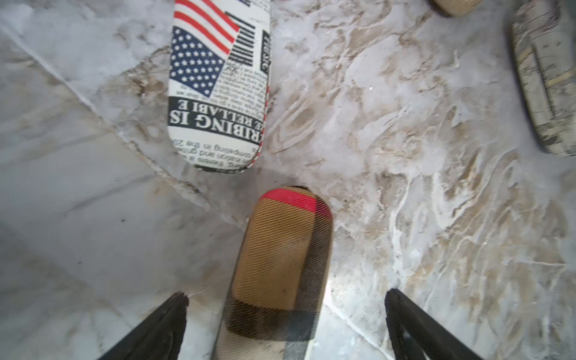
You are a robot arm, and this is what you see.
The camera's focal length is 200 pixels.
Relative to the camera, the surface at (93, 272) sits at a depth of 13.0 cm.
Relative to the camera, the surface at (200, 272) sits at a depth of 14.3 cm.
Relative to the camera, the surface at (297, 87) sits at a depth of 16.7 cm.
